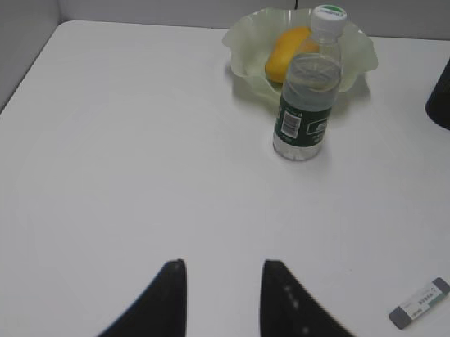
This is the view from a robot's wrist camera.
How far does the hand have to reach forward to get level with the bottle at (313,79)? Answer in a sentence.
The approach depth from the fingertips to the bottle at (313,79) is about 319 mm.
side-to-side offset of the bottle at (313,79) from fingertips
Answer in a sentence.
To line the gripper up with the bottle at (313,79), it needs to move 95 mm right.
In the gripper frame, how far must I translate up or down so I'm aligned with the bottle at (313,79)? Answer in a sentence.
The vertical component of the bottle at (313,79)'s offset from the gripper axis, in the wrist image, is 25 mm up.
